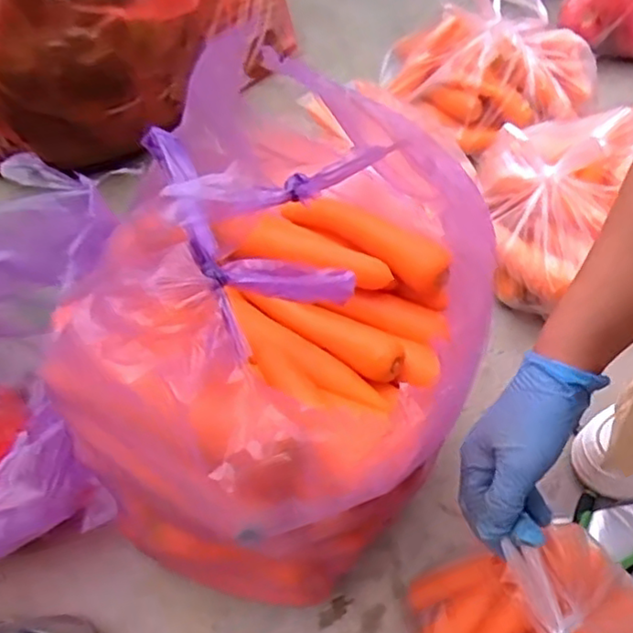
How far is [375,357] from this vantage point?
0.434 metres

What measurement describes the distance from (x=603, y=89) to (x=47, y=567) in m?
0.841

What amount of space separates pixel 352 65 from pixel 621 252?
0.670 m

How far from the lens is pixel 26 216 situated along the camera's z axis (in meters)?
0.574

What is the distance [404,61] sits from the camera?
82.8cm

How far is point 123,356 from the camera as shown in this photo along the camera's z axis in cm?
35.0

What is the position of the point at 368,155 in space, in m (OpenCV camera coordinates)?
(0.036, -0.091, 0.398)

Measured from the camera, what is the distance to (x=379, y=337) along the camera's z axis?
1.481 feet

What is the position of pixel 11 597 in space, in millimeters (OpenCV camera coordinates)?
(-247, 244, 599)

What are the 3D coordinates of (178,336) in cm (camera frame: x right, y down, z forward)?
(-6.1, 1.3, 34.1)

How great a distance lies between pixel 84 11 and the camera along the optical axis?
0.695 m

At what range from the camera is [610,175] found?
64.3 centimetres

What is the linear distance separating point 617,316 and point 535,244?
11.06 inches

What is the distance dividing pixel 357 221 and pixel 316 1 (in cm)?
65.1

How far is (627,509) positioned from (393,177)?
368 millimetres

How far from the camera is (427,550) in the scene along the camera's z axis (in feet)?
1.847

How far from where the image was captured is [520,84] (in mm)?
766
